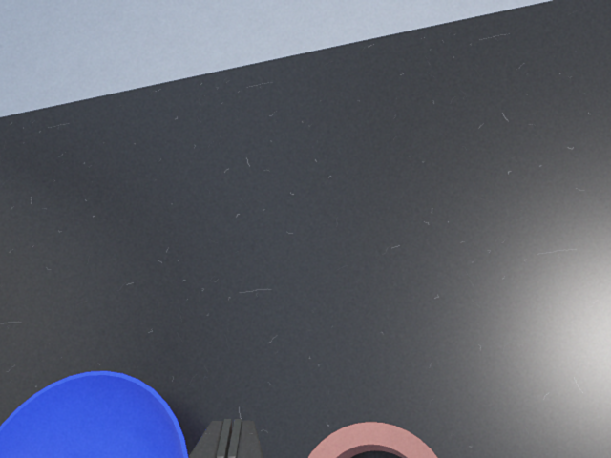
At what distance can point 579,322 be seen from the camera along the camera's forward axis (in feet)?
1.397

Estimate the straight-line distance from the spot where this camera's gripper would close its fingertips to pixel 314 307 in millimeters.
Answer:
313

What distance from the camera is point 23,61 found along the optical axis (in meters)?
2.010

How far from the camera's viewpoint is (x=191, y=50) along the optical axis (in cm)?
182.1

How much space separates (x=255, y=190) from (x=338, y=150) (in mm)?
89

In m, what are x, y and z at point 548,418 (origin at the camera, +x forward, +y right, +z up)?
(0.399, 0.166, -0.129)

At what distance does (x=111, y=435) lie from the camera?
0.463 m

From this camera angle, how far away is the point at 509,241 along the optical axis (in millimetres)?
470

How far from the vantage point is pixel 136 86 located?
1797 millimetres

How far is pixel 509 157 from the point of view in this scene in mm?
510

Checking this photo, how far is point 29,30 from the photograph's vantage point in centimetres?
210.1

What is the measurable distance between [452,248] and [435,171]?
8.0cm

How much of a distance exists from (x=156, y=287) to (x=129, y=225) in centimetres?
8.2

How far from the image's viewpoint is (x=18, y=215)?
2.034 feet

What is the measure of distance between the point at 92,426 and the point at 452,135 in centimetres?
39.8

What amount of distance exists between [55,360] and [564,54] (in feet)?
1.795

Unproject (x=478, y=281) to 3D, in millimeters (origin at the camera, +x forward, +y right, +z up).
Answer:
(460, 137, -42)

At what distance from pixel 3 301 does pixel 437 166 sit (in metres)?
0.435

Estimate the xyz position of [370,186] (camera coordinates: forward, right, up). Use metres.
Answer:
(0.530, 0.060, 0.039)
